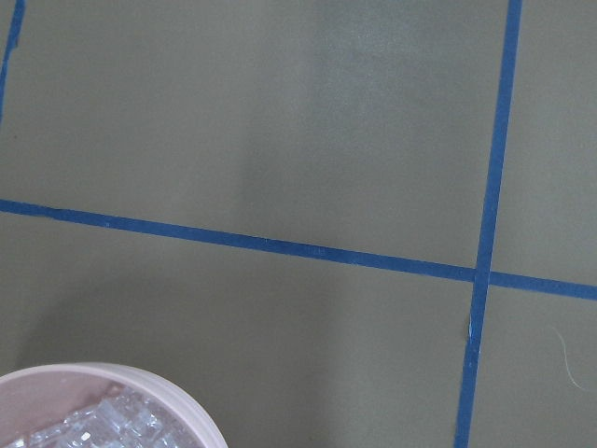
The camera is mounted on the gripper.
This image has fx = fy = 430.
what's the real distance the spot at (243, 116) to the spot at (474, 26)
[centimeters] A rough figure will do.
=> 19
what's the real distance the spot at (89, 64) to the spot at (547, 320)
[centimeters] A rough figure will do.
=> 41
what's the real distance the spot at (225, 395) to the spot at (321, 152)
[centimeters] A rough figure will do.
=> 20
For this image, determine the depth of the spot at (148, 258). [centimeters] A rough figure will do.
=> 34
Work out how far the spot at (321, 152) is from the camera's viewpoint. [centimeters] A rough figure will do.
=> 33
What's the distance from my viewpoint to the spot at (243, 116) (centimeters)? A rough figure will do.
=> 34
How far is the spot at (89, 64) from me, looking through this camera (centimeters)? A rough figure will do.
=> 35
